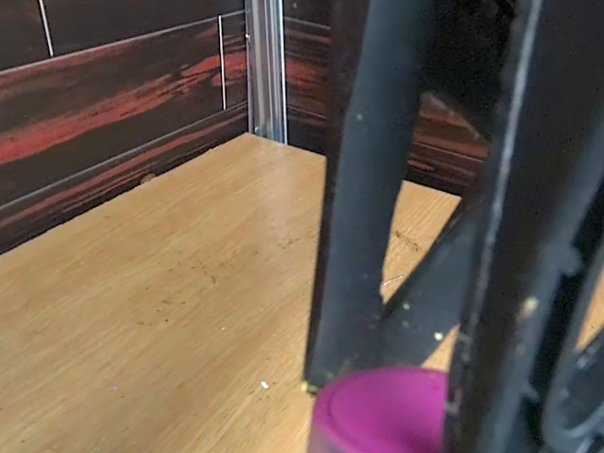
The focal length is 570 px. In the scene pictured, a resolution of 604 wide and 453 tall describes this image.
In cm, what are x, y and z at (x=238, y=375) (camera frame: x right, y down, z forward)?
(-4.4, 10.6, 43.1)

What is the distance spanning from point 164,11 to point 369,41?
61.9 cm

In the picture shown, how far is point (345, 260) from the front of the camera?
0.312ft

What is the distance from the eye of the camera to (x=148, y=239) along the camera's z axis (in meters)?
0.589

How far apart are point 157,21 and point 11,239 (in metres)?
0.258

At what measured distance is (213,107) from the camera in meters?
0.763

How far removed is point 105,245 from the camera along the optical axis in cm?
58.2

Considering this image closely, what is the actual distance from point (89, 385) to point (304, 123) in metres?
0.470

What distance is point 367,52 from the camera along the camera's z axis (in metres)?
0.090

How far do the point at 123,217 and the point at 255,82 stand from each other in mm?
276

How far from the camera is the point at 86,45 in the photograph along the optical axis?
0.593 m

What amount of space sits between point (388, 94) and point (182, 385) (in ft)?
1.213

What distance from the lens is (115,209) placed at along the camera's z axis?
640 mm

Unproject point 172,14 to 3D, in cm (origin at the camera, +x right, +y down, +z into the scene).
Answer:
(-13.4, -21.5, 66.8)

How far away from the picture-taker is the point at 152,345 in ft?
1.517

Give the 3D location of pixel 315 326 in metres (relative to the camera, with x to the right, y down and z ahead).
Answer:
(0.003, 0.016, 0.097)

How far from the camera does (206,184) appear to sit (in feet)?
2.262

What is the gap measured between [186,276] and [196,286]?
0.019 meters
